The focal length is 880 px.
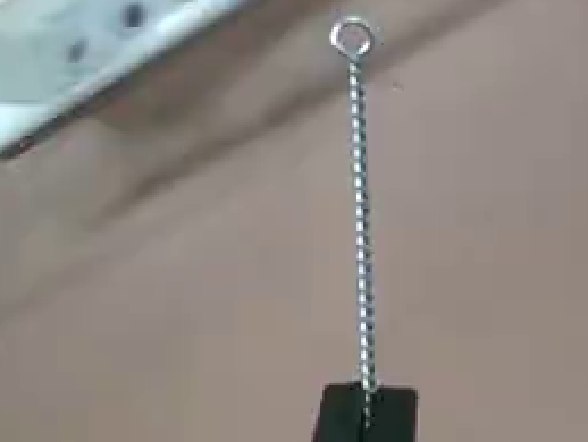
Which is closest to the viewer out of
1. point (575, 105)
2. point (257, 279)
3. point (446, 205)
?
point (575, 105)

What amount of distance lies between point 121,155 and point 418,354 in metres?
0.133

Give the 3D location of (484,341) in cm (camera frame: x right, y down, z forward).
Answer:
(6.3, 4.0, 29.2)

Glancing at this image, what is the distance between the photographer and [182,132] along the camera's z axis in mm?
329

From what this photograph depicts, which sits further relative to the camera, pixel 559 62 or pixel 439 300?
pixel 439 300

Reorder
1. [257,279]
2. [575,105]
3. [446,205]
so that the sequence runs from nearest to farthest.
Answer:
1. [575,105]
2. [446,205]
3. [257,279]

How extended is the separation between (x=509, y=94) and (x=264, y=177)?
92 millimetres

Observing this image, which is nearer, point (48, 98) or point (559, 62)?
point (559, 62)

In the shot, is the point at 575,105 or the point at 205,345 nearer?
the point at 575,105

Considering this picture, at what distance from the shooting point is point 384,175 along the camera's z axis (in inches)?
11.79

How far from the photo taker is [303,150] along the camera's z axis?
1.019ft

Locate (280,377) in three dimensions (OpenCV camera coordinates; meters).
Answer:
(-0.004, 0.055, 0.324)

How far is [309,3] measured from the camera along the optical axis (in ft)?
0.995

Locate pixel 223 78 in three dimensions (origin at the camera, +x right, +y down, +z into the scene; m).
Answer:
(-0.025, -0.052, 0.320)

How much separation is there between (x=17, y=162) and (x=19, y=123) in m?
0.022

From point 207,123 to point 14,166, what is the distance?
86 millimetres

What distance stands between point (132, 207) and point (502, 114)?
143 millimetres

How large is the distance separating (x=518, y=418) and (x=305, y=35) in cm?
14.9

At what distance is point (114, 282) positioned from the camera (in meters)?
0.347

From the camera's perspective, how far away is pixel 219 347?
1.090ft

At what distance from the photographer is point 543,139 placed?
0.908 feet

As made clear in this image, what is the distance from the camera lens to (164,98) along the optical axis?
1.084 ft

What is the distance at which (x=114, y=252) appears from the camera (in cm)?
34.6
